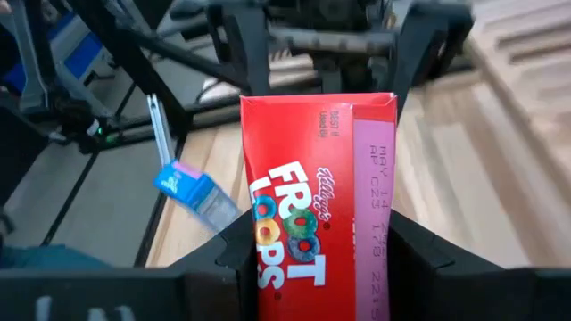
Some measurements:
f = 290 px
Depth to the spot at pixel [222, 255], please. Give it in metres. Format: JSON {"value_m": 0.064}
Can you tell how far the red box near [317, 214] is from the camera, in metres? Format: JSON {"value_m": 0.069}
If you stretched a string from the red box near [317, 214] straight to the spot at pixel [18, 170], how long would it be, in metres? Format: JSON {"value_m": 3.086}
